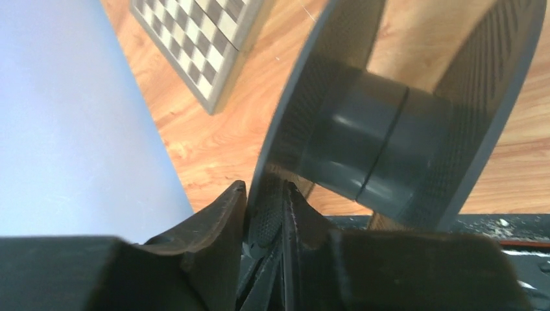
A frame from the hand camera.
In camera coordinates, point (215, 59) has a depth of 0.42 m.
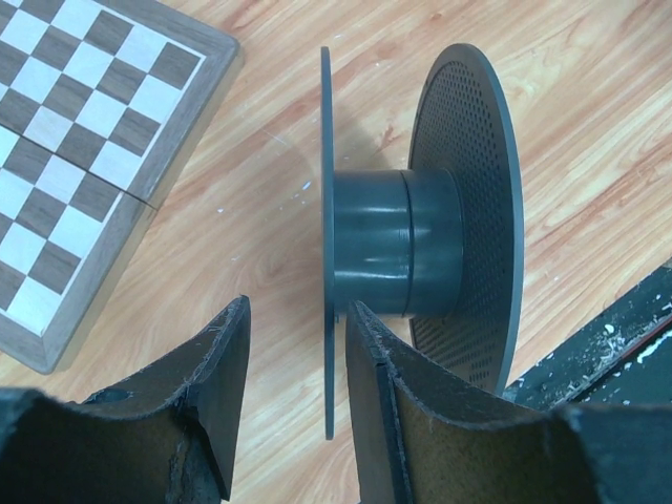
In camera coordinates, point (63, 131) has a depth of 0.33 m.
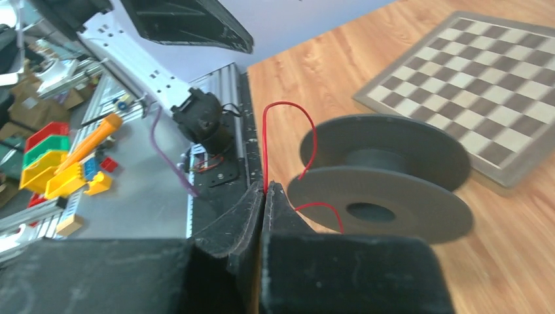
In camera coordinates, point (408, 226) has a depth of 0.30 m.
